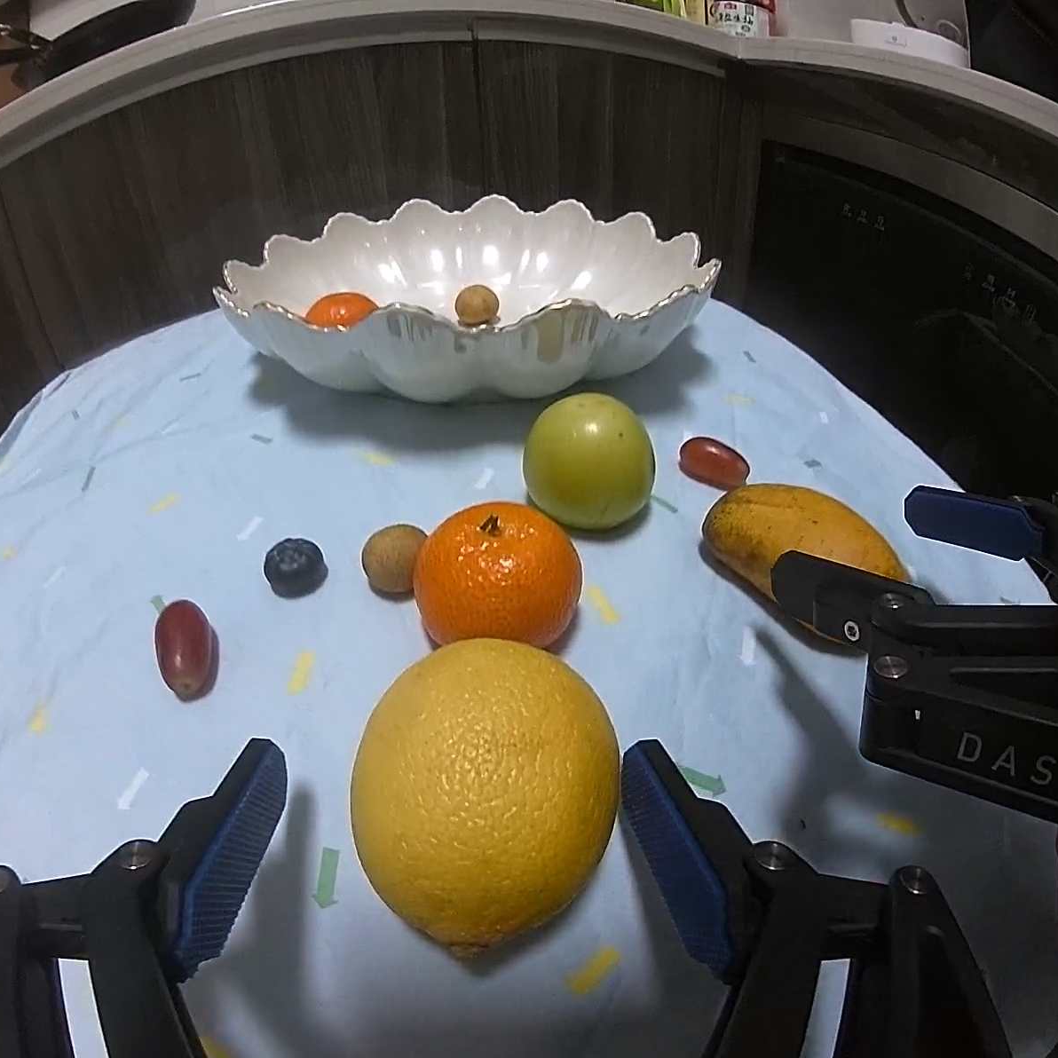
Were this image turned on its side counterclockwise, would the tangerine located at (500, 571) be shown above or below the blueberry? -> Above.
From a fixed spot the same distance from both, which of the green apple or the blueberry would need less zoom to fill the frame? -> The green apple.
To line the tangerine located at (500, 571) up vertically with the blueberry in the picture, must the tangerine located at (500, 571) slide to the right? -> No.
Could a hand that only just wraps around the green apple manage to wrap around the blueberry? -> Yes.
